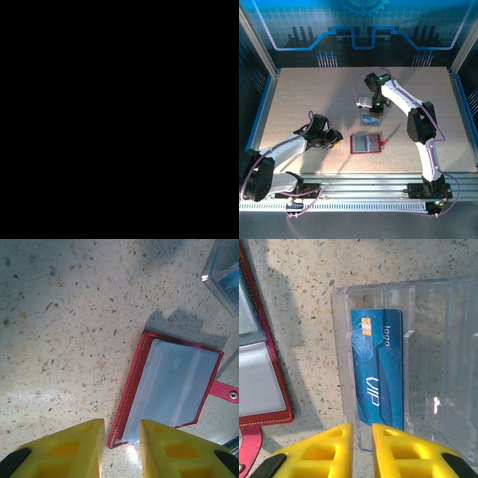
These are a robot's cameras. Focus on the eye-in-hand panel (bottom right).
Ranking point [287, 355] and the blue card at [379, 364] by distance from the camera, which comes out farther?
point [287, 355]
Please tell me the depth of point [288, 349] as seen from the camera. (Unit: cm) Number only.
16.2
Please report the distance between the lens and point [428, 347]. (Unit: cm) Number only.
15.0
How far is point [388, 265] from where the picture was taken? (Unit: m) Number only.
0.136
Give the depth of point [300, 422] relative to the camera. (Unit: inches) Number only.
7.2
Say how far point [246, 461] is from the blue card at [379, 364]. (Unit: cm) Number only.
15.2
